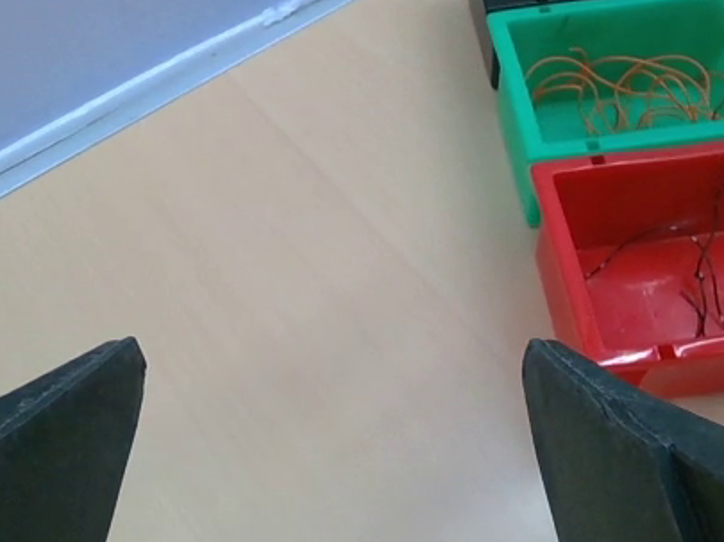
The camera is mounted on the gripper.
Operator: How far forward is the red plastic bin at [630, 220], measured from the fingertips along where the gripper points? Round it.
Robot: 19 cm.
Operator: Which side would I find the red plastic bin at [630, 220] on relative to my fingers, left or right?
Robot: Right.
